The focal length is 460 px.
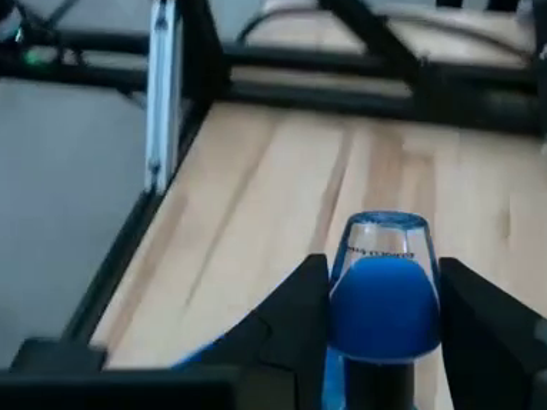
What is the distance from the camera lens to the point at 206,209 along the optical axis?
0.39 meters

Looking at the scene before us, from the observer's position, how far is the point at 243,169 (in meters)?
0.41

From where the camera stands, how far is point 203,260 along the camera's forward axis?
1.186 ft

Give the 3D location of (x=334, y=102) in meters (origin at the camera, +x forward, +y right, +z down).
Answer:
(0.431, 0.059, -0.097)

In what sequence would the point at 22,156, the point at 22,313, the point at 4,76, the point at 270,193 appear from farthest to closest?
1. the point at 22,156
2. the point at 22,313
3. the point at 4,76
4. the point at 270,193

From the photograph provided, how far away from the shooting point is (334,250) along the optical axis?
34.7 centimetres

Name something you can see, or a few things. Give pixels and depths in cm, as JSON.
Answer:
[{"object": "blue nail polish bottle", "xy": [380, 313], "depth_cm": 9.1}]

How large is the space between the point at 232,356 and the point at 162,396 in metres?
0.03

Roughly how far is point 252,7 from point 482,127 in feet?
0.99

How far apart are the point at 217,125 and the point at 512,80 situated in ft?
0.92

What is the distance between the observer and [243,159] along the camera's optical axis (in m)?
0.42

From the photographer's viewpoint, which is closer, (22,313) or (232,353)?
(232,353)

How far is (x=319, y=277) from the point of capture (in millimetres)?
90

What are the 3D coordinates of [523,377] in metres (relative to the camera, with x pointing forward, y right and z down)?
(0.056, 0.033, 0.023)

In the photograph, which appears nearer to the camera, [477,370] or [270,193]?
[477,370]

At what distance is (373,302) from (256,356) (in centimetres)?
3.7

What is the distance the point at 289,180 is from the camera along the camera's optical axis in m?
0.40

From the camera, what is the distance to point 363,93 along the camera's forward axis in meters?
0.43
